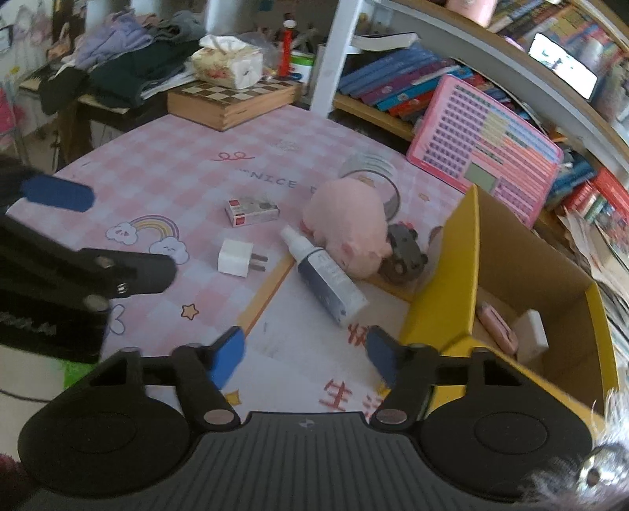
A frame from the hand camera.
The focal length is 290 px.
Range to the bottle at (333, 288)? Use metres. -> 0.254 metres.
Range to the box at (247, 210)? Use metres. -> 0.316 metres.
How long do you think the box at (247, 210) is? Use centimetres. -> 5.7 centimetres.
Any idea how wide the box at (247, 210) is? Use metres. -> 0.031 metres.
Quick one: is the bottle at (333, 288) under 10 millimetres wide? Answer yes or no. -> No.
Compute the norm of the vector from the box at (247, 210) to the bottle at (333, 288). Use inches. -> 5.2 inches.
